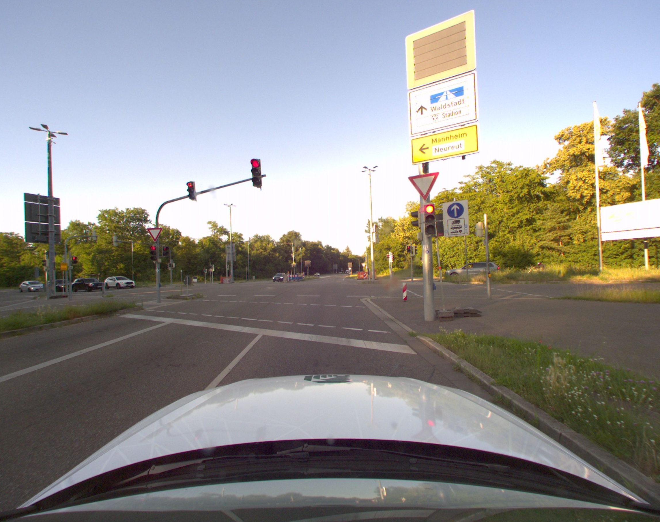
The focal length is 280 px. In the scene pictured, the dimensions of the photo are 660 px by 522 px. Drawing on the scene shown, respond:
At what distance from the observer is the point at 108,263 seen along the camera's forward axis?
65.6 m

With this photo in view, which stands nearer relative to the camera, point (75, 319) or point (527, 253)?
point (75, 319)

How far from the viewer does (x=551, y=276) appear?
18.2 meters

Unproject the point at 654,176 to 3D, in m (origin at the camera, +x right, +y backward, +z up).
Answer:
(35.10, -31.48, 8.99)

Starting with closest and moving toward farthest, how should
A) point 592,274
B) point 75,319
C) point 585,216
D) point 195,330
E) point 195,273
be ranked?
point 195,330 → point 75,319 → point 592,274 → point 585,216 → point 195,273

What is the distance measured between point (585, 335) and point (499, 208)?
50883mm

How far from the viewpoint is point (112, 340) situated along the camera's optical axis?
6.22 m

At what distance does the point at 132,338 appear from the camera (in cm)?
640

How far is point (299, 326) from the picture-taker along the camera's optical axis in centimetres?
744

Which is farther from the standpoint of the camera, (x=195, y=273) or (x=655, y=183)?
(x=195, y=273)

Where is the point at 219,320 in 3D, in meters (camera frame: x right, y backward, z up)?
(-3.46, -8.57, -1.84)

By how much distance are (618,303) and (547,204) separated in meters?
43.7

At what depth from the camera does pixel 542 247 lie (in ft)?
137

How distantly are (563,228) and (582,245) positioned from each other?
2.91m

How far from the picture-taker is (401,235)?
6580 cm

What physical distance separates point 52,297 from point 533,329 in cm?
3117

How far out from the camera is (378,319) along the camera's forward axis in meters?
8.11

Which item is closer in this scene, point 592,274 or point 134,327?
point 134,327

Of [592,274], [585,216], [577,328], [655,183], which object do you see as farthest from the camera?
[585,216]

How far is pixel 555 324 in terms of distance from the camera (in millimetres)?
6515

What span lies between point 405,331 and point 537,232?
46914mm

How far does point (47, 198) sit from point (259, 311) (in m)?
27.2

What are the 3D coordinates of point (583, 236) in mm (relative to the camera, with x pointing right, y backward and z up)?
(31478, -35847, 2911)
